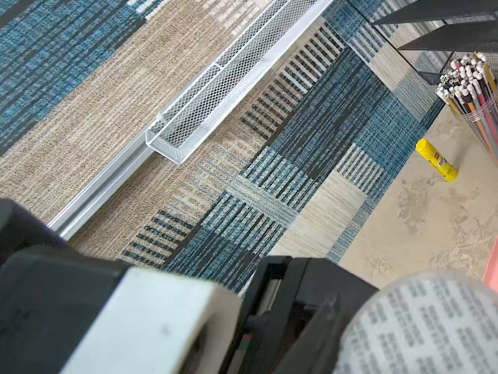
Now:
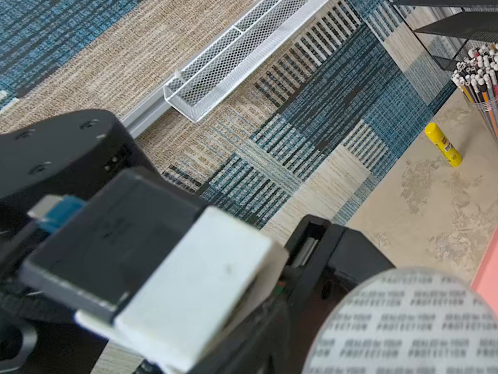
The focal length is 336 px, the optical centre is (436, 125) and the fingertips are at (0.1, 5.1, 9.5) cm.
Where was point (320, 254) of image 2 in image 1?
[285, 295]
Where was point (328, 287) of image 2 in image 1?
[300, 326]
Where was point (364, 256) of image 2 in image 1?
[335, 291]
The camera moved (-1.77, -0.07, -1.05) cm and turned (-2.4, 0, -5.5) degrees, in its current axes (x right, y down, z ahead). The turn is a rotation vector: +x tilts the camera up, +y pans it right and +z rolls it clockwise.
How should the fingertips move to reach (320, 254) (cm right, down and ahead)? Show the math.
In image 1: (285, 295)
Lens distortion: small
Corrected for the turn = (285, 295) rotated by (2.4, 0, 5.5) degrees = (273, 263)
Shift in x = 273 - 320 = -47 px
Pixels from centre = 273 - 436 = -163 px
Depth = (focal length * move right - pixels from centre * move ahead) / shift = (336 * (-1.77) - (-163) * (-1.05)) / (-47) = (-594.72 - 171.15) / (-47) = -765.87 / (-47) = 16.3 cm
Right of the camera ~ -5.6 cm
Down from the camera ~ 5.9 cm
Offset = (right, down, depth) - fingertips = (-5.6, 5.9, 16.3) - (0.1, 5.1, 9.5) = (-5.7, 0.8, 6.8) cm
Between the fingers? no
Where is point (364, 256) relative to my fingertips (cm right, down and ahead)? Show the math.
In image 1: (335, 291)
Lens distortion: small
Corrected for the turn = (335, 291) rotated by (2.4, 0, 5.5) degrees = (322, 264)
Shift in x = 322 - 364 = -42 px
Pixels from centre = 322 - 436 = -114 px
Depth = (focal length * move right - pixels from centre * move ahead) / shift = (336 * (-1.77) - (-114) * (-1.05)) / (-42) = (-594.72 - 119.7) / (-42) = -714.42 / (-42) = 17.0 cm
Right of the camera ~ -3.7 cm
Down from the camera ~ 6.2 cm
Offset = (right, down, depth) - fingertips = (-3.7, 6.2, 17.0) - (0.1, 5.1, 9.5) = (-3.8, 1.1, 7.5) cm
Between the fingers? no
